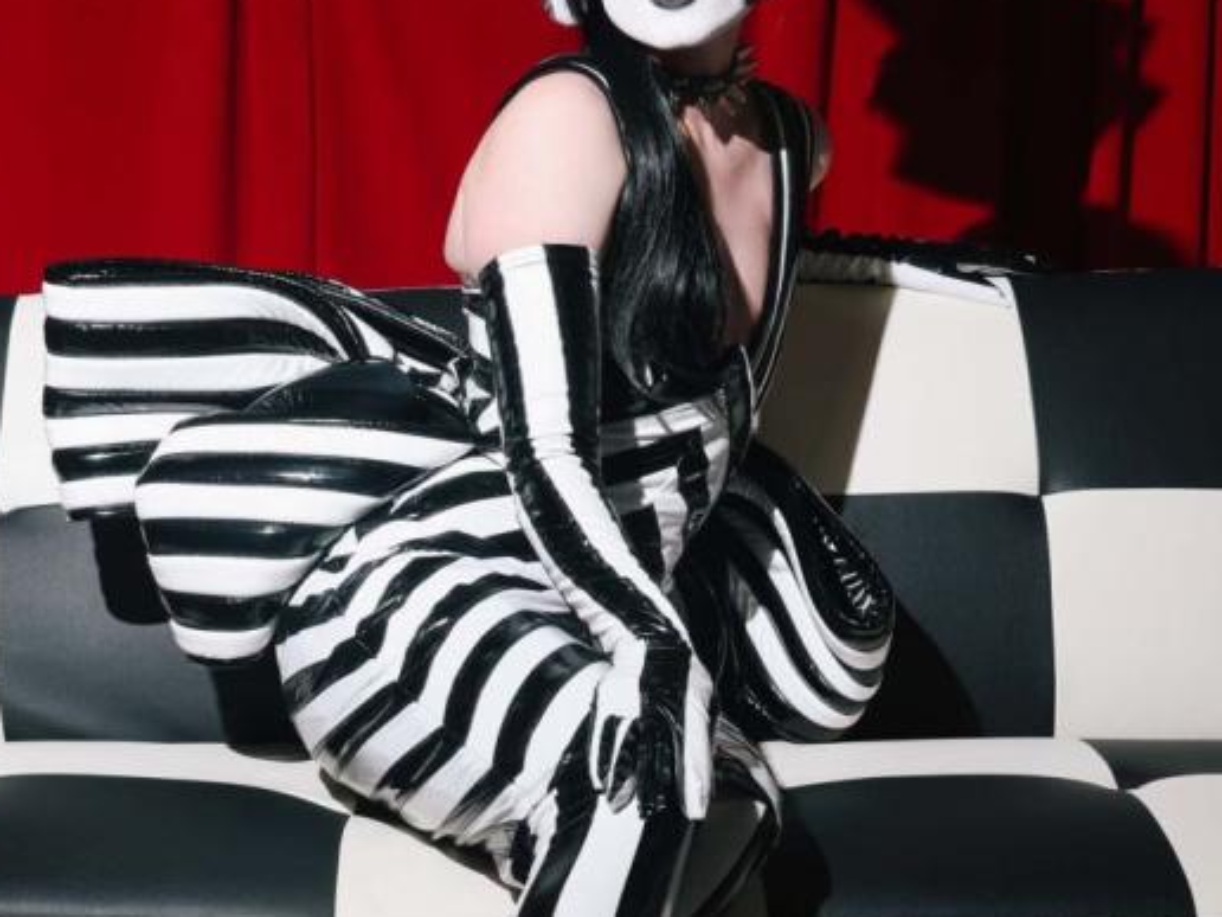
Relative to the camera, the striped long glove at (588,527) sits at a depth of seven feet.
